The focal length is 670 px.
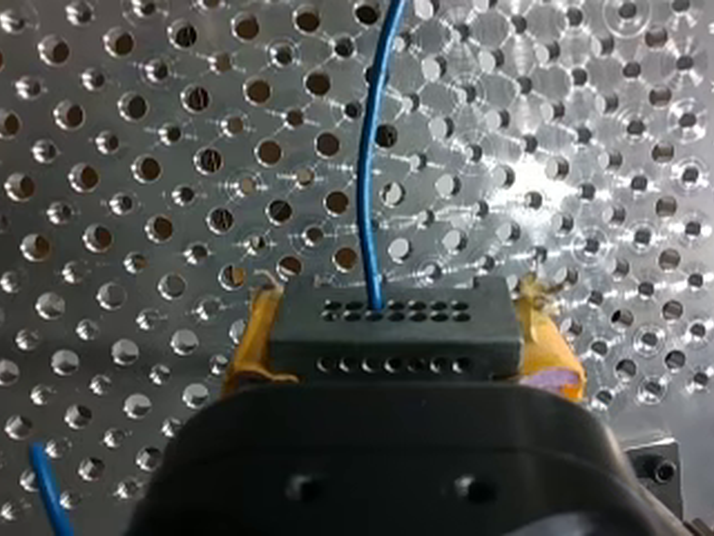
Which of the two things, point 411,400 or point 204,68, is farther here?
point 204,68

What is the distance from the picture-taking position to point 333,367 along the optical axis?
11.2 cm

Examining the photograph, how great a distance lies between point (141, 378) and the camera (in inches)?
9.98

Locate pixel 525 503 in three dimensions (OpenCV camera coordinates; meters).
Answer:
(0.018, 0.025, 0.071)

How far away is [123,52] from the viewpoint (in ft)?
0.773

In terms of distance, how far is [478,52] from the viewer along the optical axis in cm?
24.1

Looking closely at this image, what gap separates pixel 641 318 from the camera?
26.4 centimetres

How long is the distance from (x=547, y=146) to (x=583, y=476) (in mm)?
194

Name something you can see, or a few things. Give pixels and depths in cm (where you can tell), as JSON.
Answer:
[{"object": "blue cable", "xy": [364, 168]}, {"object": "connector", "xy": [389, 327], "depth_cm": 11.2}]

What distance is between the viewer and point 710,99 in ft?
0.822

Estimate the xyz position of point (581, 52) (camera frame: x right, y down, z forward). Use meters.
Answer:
(0.082, -0.079, 0.244)

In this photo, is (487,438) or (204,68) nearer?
(487,438)

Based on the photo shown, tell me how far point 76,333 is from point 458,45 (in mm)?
171

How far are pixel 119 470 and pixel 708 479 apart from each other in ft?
0.789

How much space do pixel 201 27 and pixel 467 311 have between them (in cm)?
16.4

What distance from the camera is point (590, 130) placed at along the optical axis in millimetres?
250

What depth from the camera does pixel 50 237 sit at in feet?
0.795
